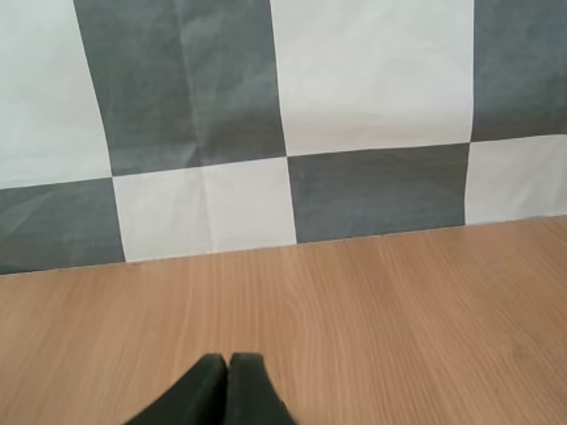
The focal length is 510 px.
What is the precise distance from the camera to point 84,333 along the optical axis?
1.222ft

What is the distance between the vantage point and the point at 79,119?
438 millimetres

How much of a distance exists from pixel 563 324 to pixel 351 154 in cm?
20.9

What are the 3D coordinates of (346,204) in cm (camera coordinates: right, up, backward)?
(5.6, 0.7, -45.9)

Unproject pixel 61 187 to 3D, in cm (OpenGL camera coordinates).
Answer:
(-19.6, 2.2, -45.1)

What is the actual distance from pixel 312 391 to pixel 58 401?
0.159m

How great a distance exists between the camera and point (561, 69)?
0.405 meters

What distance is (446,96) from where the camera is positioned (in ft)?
1.377

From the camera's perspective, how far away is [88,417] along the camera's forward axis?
0.978 feet

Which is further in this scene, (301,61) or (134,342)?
(301,61)

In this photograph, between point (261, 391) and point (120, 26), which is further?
point (120, 26)

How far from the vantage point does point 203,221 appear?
1.514 feet

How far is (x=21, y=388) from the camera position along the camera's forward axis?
1.068 ft

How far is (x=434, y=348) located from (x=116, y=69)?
0.329 metres

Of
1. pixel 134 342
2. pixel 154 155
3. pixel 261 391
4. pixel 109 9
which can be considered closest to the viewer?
pixel 261 391

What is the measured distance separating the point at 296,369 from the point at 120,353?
0.125 m

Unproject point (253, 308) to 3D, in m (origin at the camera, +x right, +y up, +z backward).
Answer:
(-0.023, -0.073, -0.383)

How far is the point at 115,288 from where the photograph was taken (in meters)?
0.425

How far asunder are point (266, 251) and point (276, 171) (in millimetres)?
72

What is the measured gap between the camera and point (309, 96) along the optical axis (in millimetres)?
429

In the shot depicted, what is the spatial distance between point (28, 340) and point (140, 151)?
0.177m

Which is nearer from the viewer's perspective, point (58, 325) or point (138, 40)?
point (58, 325)

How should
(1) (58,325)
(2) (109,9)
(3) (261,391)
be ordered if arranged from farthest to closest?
1. (2) (109,9)
2. (1) (58,325)
3. (3) (261,391)
